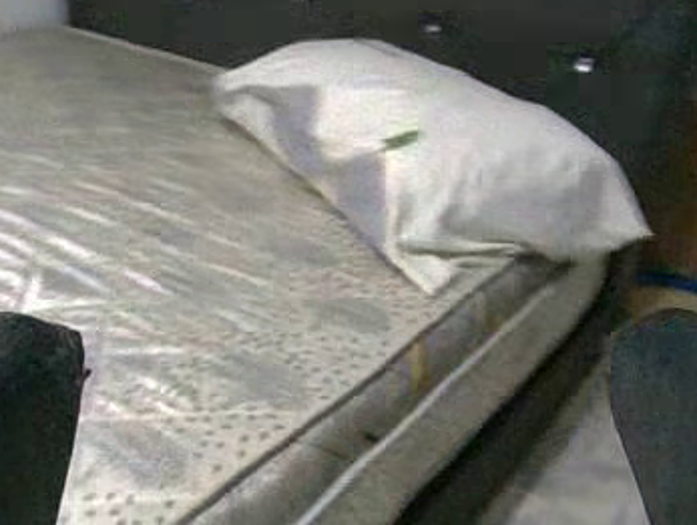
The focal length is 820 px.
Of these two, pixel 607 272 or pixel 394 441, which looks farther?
pixel 607 272

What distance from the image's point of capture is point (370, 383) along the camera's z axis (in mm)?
767

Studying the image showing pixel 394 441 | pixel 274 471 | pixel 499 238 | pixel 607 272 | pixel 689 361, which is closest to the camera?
pixel 689 361

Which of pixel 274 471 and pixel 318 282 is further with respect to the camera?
pixel 318 282

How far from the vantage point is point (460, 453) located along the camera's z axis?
1.017 meters

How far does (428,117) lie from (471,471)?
0.438m

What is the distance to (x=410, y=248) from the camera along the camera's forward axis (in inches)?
36.89

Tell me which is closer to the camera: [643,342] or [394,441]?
[643,342]

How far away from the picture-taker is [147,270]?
90.3cm

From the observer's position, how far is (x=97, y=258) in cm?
91.7

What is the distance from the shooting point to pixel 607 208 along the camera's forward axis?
1.045 m

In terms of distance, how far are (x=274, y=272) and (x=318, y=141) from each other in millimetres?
237

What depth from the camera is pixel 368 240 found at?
1002 mm

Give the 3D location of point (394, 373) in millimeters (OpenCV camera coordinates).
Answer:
(43, 107, 793)

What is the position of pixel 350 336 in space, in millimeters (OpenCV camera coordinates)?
(1, 75, 824)

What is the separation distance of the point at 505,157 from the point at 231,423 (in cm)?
48.6

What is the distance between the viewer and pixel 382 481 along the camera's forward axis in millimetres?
791

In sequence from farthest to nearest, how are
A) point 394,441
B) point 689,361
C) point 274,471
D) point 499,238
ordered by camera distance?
point 499,238
point 394,441
point 274,471
point 689,361

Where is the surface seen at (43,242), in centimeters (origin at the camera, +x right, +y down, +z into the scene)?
(-35.9, -2.3, 94.1)

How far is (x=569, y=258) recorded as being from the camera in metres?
1.041

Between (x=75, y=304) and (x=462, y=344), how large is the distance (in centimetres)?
41.3

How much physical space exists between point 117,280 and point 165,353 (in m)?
0.150

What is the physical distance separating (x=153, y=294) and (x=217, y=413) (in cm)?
21.0
